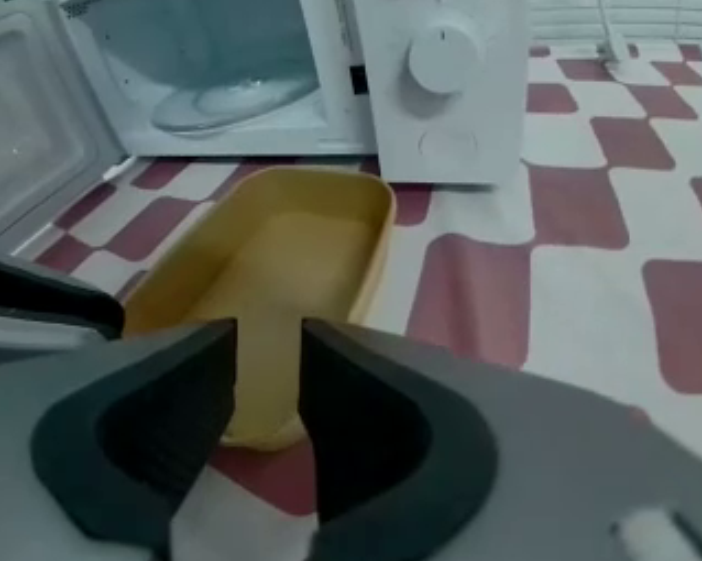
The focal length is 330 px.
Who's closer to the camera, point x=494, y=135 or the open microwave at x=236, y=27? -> Of point x=494, y=135 and the open microwave at x=236, y=27, the one in front from the camera's view is point x=494, y=135.
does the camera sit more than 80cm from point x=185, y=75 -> No
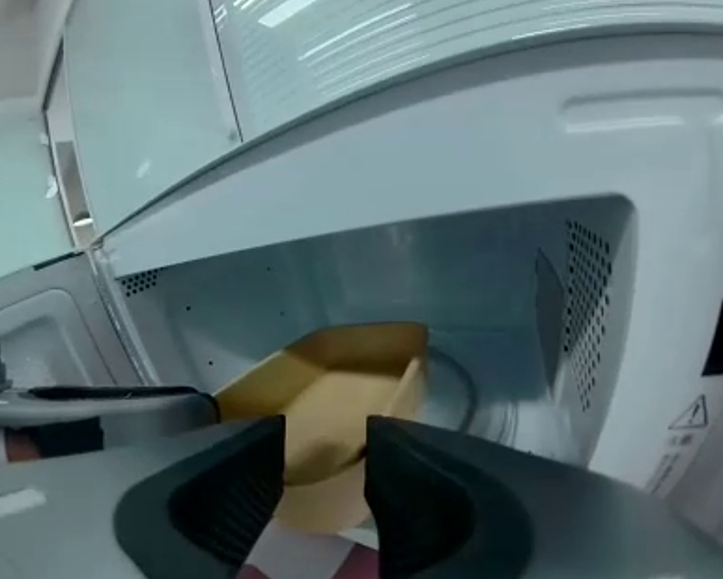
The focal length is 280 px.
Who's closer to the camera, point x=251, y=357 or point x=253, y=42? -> Of point x=251, y=357 and point x=253, y=42, the one in front from the camera's view is point x=251, y=357.
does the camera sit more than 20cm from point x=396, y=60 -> Yes
